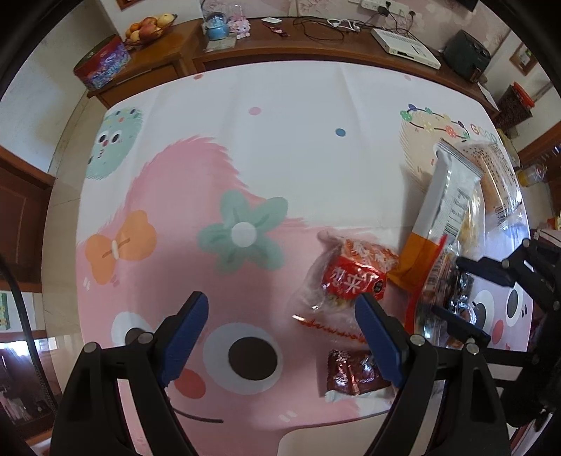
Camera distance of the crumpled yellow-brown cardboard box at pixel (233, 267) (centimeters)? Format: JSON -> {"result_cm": null}
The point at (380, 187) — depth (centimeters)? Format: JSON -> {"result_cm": 17.7}
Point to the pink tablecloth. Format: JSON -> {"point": [210, 158]}
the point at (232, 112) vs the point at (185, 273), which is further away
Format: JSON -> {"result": "point at (232, 112)"}
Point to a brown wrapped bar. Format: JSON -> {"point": [354, 375]}
